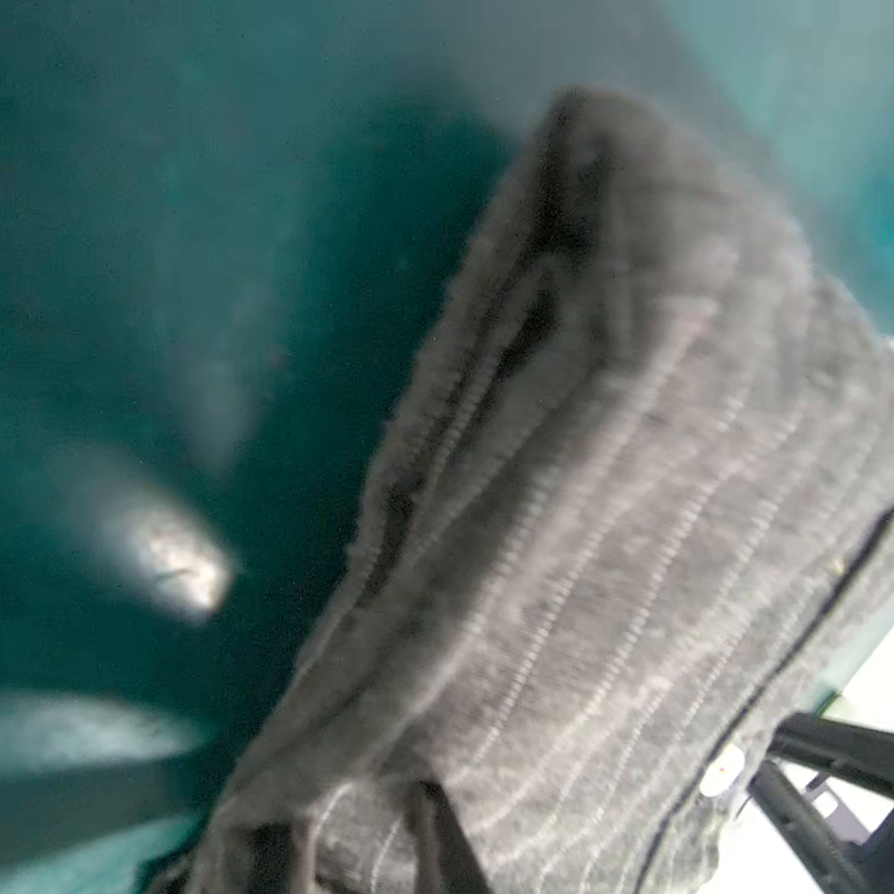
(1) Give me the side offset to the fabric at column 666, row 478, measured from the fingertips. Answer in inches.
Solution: Maybe 1.4 inches right.
